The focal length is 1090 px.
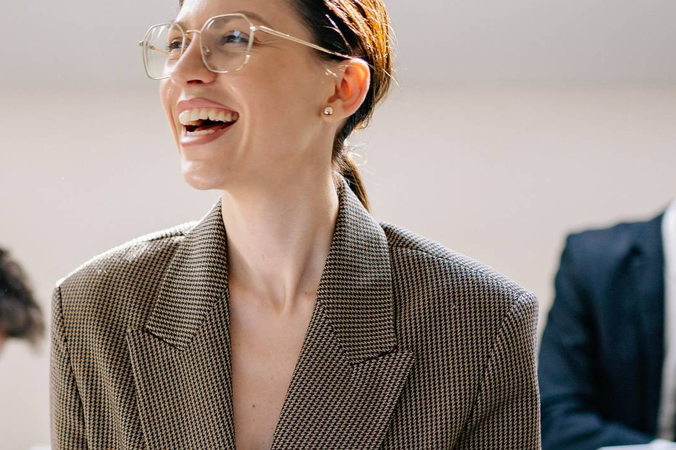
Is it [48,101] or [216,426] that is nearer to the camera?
[216,426]

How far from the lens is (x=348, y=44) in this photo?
117cm

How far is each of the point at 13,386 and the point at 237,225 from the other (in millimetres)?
2546

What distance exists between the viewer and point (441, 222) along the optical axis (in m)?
3.47

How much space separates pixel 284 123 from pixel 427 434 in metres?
0.34

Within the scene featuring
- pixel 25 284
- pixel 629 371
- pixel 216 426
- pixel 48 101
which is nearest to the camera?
pixel 216 426

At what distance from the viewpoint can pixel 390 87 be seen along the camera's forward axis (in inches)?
53.2

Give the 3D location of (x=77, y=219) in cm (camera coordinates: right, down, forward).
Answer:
(-83, -2, 343)

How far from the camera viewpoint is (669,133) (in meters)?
3.44

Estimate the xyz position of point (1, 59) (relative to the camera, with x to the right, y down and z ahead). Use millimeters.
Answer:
(-994, -488, 3206)

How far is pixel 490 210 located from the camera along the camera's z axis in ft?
11.3

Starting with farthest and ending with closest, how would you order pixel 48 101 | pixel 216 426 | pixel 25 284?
pixel 48 101
pixel 25 284
pixel 216 426

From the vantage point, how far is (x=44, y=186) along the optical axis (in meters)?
3.43

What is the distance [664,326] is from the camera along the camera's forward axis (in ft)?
8.69

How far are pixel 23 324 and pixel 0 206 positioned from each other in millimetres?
1385

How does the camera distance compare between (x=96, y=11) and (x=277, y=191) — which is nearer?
(x=277, y=191)

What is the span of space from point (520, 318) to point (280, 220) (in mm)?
271

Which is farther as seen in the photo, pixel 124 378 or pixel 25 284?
pixel 25 284

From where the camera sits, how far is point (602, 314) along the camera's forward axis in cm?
267

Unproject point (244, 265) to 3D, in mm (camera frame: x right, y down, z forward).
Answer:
(-103, 45, 1195)

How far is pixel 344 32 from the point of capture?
3.81 feet

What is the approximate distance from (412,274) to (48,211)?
2496 millimetres

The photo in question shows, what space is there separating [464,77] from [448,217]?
0.43 m
